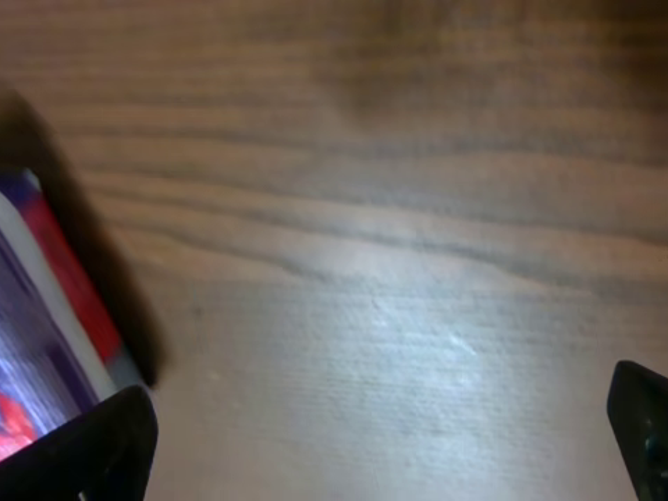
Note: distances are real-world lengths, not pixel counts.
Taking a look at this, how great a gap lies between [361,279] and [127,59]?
0.118 metres

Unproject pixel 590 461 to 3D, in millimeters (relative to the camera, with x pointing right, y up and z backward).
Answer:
(104, -85, -174)

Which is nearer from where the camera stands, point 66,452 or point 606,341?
point 66,452

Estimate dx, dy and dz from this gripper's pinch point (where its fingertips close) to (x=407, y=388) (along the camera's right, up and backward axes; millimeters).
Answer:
(24, -24, -93)

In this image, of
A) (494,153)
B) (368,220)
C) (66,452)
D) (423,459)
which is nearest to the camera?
(66,452)

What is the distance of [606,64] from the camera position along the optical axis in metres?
0.124

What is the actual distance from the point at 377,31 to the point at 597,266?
0.106m

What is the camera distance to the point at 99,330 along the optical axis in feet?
0.683

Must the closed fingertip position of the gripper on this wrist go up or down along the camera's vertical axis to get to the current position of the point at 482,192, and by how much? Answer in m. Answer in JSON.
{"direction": "up", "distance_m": 0.054}

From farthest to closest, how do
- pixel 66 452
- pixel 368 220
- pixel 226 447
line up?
pixel 226 447 > pixel 368 220 > pixel 66 452

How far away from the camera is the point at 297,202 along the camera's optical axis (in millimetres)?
170

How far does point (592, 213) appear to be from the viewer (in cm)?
14.0

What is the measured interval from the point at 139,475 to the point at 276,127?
0.375 feet

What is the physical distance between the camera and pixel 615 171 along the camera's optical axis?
13.3cm

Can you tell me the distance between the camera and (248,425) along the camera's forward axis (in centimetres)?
22.4

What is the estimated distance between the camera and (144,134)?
0.179m

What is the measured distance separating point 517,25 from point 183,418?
227 mm

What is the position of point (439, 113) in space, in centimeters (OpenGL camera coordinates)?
(3.4, 4.4, -14.3)

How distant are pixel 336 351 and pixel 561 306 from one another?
0.091m

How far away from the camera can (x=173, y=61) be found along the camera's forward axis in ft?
0.538

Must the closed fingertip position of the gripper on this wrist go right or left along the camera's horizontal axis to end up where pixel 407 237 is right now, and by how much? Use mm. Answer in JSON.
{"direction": "right", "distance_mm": 20}

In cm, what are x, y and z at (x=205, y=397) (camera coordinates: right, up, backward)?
(-6.2, -7.2, -22.5)

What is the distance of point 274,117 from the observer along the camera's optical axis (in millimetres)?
160

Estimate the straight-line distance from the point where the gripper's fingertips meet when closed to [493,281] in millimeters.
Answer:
85

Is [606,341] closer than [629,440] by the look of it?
No

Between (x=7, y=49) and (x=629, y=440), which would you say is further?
(x=7, y=49)

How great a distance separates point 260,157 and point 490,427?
0.466ft
